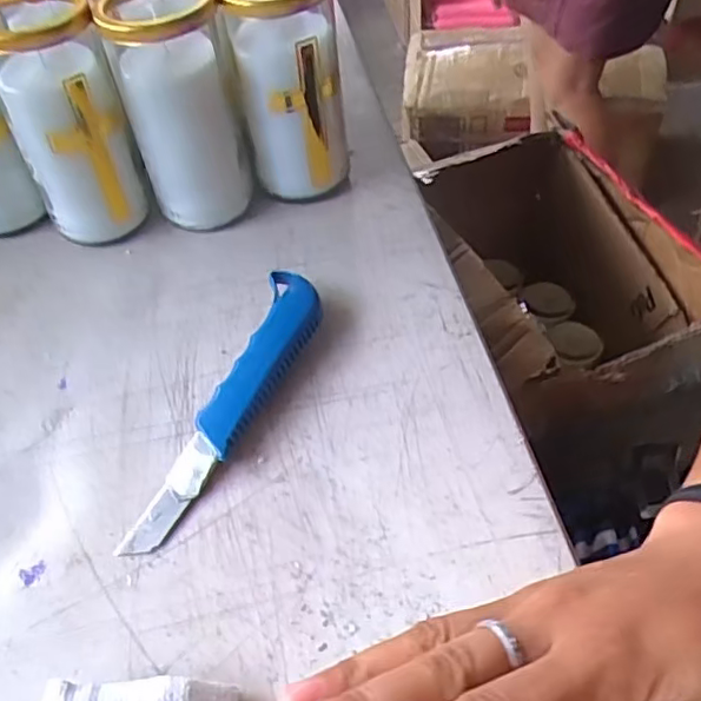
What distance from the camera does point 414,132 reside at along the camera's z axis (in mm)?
1555

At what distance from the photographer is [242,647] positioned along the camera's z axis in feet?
0.934

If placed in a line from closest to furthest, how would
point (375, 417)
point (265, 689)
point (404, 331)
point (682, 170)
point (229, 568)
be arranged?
point (265, 689) < point (229, 568) < point (375, 417) < point (404, 331) < point (682, 170)

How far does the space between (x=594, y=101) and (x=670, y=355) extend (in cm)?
108.0

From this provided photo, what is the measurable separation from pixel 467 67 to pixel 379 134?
110.2 cm

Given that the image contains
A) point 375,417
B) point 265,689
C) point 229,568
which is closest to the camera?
point 265,689

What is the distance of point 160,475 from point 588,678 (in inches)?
8.90

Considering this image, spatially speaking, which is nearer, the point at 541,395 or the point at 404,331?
the point at 404,331

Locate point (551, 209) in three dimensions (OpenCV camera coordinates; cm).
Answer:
(22.9, -15.9, 79.6)

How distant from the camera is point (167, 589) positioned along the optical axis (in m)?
0.303

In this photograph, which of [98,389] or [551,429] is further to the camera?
[551,429]

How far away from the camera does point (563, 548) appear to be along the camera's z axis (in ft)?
0.999

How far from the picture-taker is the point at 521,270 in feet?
2.749

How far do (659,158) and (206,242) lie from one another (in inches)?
57.93

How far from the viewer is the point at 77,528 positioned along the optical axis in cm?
32.9

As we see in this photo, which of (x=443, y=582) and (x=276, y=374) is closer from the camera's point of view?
(x=443, y=582)

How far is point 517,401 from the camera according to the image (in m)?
0.494

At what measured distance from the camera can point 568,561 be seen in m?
0.301

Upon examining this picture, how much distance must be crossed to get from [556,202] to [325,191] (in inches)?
15.64

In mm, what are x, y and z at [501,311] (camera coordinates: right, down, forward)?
(122, -31, 564)

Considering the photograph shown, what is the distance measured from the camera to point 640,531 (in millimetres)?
445

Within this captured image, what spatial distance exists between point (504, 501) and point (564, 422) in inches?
8.22

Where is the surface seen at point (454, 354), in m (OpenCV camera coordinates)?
(0.058, 0.002, 0.388)
